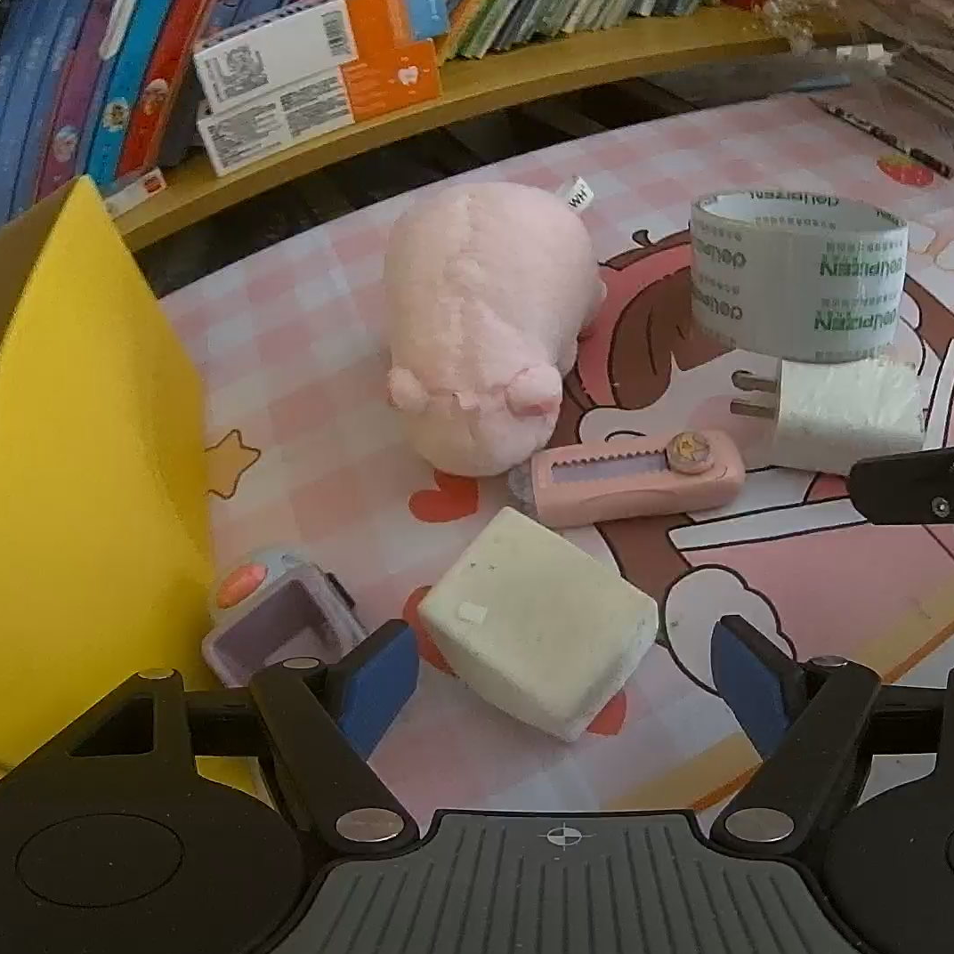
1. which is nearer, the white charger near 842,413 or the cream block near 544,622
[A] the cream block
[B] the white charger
[A]
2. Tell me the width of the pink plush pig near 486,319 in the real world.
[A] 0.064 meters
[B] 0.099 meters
[A]
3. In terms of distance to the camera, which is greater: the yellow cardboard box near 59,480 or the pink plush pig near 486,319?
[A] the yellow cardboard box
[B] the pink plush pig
[B]
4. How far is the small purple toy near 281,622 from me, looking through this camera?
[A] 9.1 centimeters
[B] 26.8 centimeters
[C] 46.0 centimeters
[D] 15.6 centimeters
[D]
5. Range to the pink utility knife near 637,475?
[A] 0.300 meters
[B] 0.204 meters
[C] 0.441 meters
[B]
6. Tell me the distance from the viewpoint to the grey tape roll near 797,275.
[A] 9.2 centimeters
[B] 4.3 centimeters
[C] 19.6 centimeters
[C]
